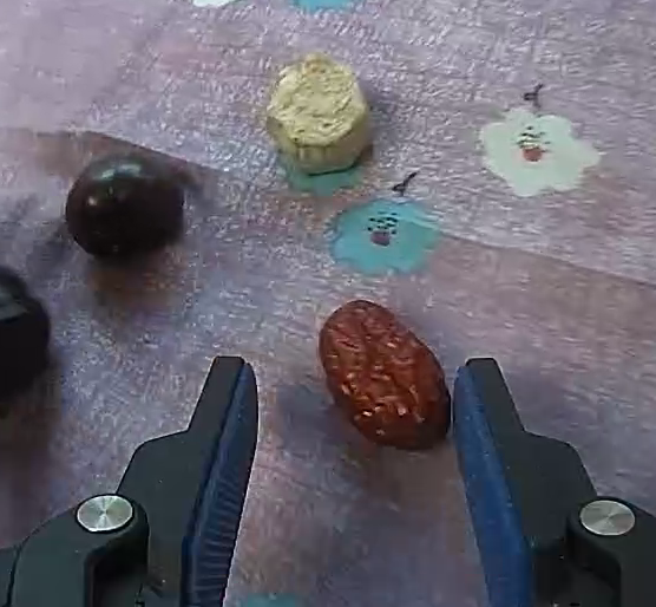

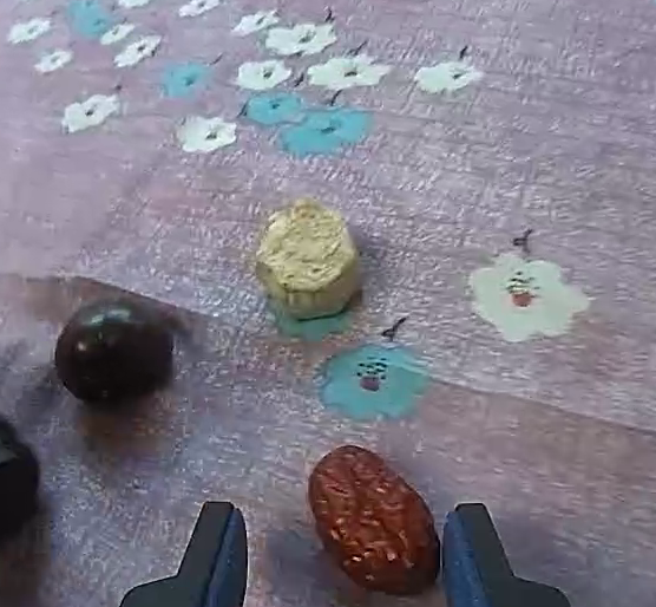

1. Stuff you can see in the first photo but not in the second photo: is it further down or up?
down
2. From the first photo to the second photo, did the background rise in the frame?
no
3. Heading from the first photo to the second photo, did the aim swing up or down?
up
